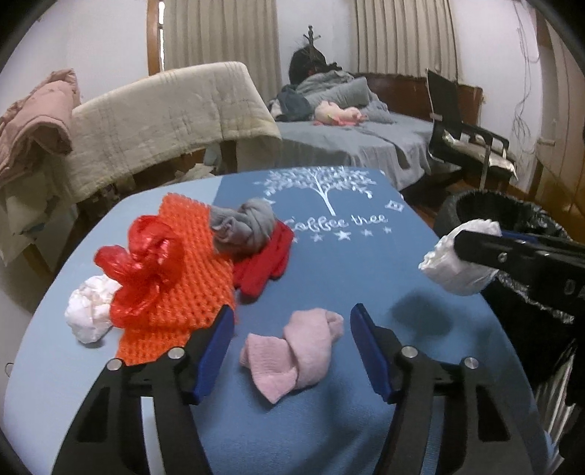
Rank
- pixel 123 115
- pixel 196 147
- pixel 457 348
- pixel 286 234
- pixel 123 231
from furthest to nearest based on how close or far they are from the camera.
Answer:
pixel 196 147, pixel 123 115, pixel 123 231, pixel 286 234, pixel 457 348

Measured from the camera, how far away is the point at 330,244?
0.241 meters

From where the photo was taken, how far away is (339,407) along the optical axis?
0.108 meters

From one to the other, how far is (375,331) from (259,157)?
2.301 ft

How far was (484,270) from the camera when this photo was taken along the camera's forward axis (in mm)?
105

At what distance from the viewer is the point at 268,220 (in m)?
0.206

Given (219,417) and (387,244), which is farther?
(387,244)

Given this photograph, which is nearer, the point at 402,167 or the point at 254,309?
the point at 254,309

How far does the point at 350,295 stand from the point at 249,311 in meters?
0.085

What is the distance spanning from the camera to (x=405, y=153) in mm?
1004

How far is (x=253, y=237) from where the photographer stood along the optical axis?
20.2cm

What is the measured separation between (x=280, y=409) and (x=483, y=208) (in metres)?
0.467

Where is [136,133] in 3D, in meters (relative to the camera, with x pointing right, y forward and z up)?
(-0.435, 0.475, 0.298)

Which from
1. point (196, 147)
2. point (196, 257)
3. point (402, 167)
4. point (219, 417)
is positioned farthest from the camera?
point (402, 167)

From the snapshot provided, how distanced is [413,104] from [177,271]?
2873 millimetres

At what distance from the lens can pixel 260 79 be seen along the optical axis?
2292mm

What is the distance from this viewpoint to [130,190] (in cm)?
188.4

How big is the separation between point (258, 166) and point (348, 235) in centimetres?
55.5

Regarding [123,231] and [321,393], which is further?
[123,231]

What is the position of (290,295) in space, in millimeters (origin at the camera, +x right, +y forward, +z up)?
(-2, 187, -49)

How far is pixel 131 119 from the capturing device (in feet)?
1.463

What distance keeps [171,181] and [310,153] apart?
1.524 metres

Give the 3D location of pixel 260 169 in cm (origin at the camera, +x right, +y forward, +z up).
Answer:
(-10.6, 72.9, 22.9)
